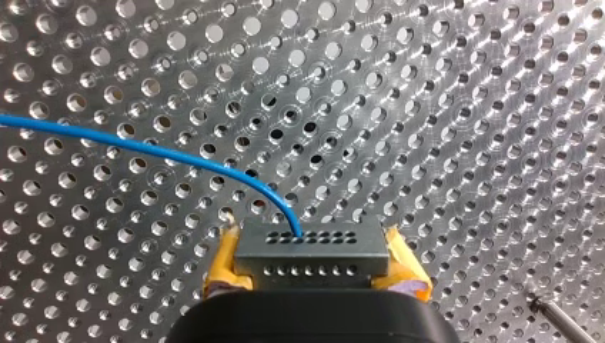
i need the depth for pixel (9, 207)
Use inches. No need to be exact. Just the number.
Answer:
10
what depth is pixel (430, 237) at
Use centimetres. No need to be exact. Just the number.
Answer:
28
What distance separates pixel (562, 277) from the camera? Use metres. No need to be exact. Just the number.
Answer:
0.30
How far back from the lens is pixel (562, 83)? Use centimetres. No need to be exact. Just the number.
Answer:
25
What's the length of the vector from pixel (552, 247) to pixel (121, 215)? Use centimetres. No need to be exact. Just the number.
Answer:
28
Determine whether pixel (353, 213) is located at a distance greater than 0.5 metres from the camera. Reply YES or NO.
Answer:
NO
